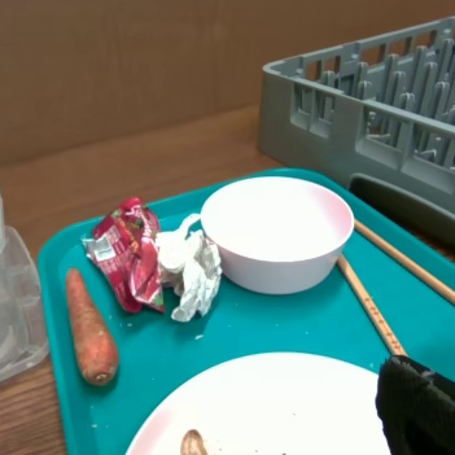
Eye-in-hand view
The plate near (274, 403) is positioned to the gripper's right.
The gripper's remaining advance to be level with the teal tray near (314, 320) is 0.174 metres.
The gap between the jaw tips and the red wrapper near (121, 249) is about 0.296 metres.
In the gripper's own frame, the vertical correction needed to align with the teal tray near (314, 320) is 0.127 metres down.
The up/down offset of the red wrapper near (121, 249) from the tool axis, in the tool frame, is 0.120 metres down.
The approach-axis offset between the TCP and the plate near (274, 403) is 0.103 metres.
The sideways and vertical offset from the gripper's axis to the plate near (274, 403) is 0.057 metres right and 0.131 metres down.
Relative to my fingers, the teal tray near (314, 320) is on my right.
